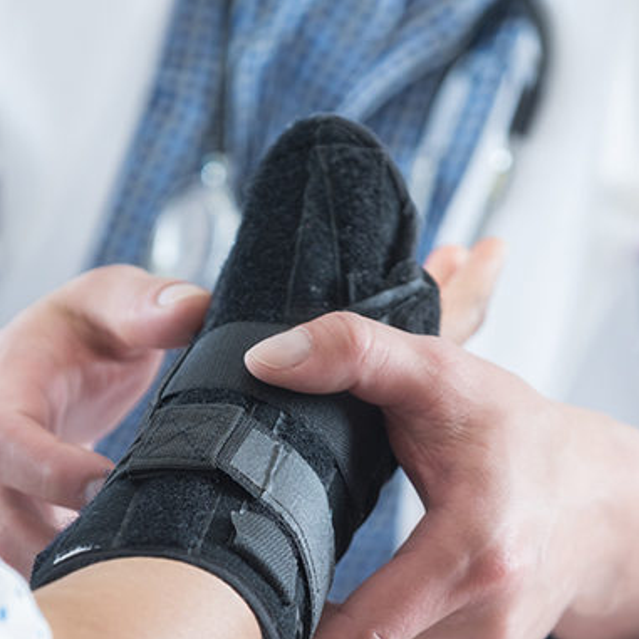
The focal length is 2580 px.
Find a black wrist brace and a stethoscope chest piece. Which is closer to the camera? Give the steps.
Black wrist brace: at (255, 433), depth ≈ 70.8 cm
Stethoscope chest piece: at (197, 227), depth ≈ 108.2 cm
Depths: 70.8 < 108.2
Closer to the camera: black wrist brace
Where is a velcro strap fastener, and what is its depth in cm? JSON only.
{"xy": [257, 478], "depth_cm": 69.2}
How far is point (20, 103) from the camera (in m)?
1.148
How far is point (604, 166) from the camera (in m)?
1.059
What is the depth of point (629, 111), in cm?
106.9
